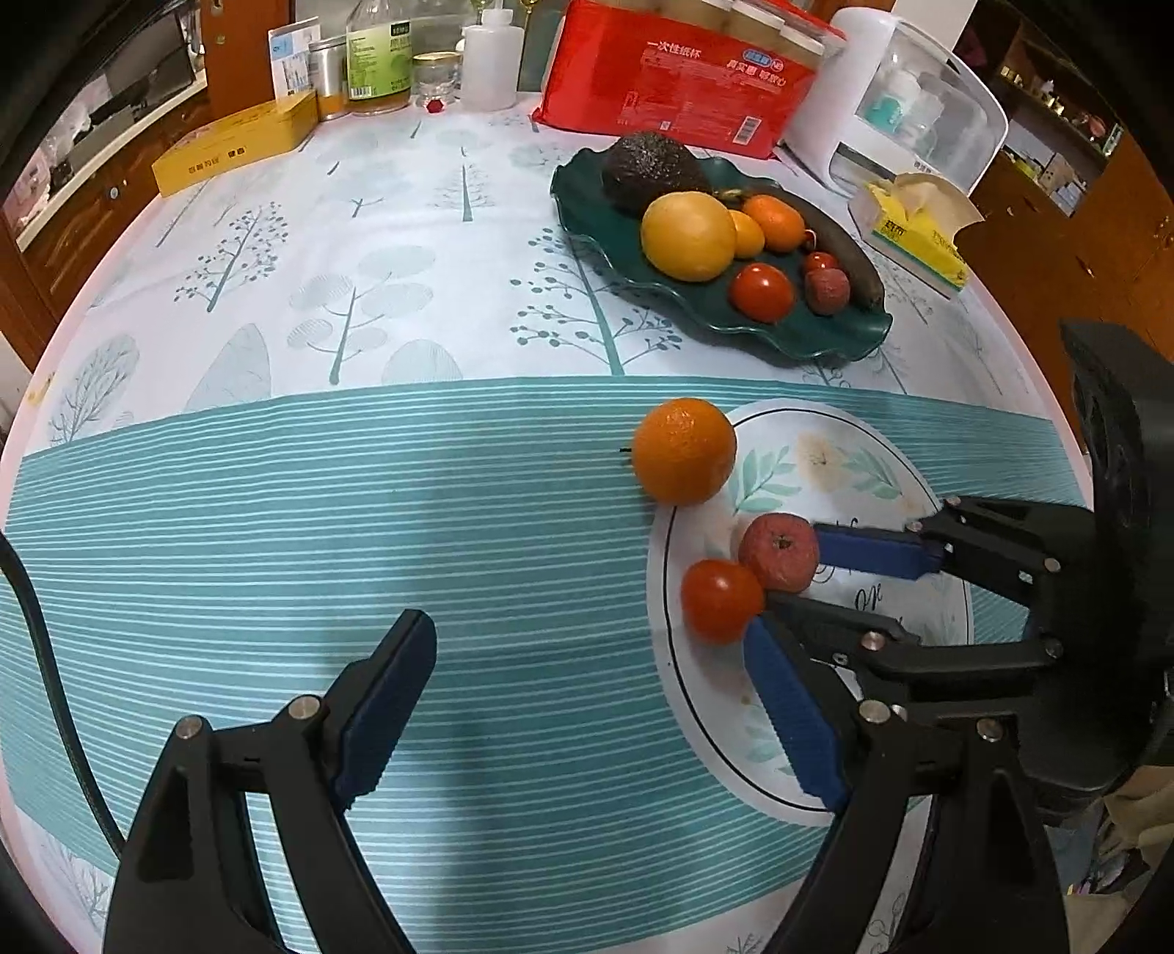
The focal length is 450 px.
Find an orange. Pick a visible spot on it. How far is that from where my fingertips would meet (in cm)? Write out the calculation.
Where the fingertips would meet: pixel (583, 615), depth ≈ 13.1 cm
Orange: pixel (687, 445), depth ≈ 14.5 cm
Forward = object depth - fingertip depth = 14.5 - 13.1 = 1.4 cm
Right of the fingertips ≈ 3.4 cm
Down from the fingertips ≈ -5.2 cm
Total distance = √(forward² + right² + down²) = √(1.4² + 3.4² + (-5.2)²) = 6.4 cm
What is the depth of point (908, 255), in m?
0.329
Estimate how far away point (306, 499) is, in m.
0.147
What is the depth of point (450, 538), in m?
0.153
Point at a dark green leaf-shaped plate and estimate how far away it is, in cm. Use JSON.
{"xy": [853, 332], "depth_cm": 23.1}
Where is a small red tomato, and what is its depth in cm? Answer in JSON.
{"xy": [760, 289], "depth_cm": 20.7}
